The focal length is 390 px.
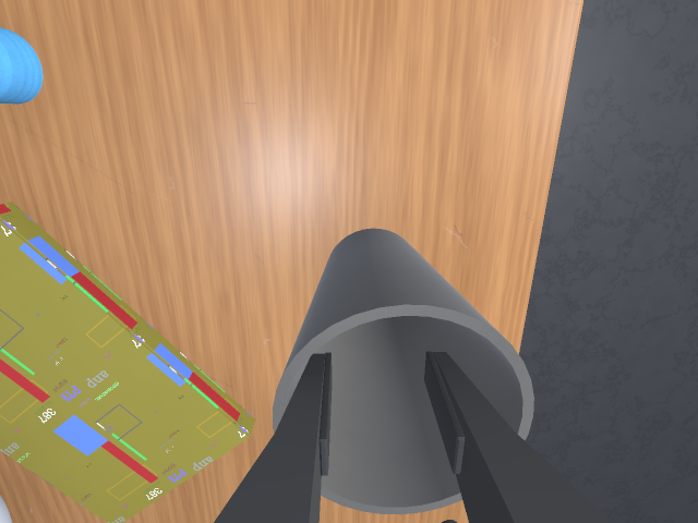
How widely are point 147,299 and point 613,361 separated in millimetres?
1432

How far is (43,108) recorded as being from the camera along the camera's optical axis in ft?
0.57

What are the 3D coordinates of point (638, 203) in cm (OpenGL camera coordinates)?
(79.1, 15.9, -105.9)

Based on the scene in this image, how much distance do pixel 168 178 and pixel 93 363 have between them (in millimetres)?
107

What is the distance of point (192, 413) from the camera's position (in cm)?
21.8

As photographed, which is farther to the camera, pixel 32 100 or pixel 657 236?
pixel 657 236

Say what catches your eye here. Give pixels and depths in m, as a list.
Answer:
- cup (388,373): 0.167 m
- book (97,385): 0.210 m

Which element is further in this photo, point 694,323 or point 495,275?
point 694,323

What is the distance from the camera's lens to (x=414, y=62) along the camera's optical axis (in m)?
0.17

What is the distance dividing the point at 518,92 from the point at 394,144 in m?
0.06

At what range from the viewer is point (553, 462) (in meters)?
1.38

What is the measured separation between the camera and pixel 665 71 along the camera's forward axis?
3.105ft

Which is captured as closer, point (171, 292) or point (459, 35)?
point (459, 35)

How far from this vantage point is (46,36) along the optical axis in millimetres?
165

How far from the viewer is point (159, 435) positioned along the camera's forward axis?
22.2cm

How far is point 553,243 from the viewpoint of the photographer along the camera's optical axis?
1.09 meters

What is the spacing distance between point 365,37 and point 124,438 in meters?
0.25

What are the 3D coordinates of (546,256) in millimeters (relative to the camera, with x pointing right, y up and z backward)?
(566, 14, -1108)
